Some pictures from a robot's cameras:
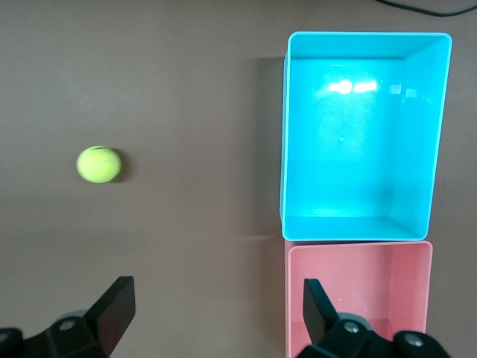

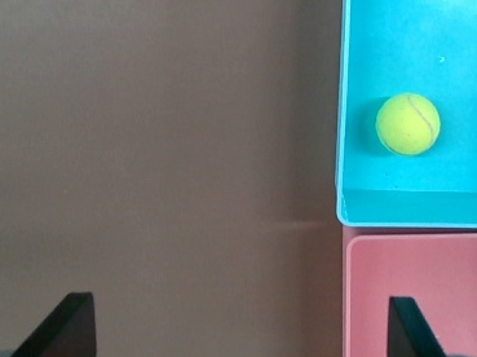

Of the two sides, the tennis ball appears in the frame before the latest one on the left.
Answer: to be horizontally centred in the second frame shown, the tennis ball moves left.
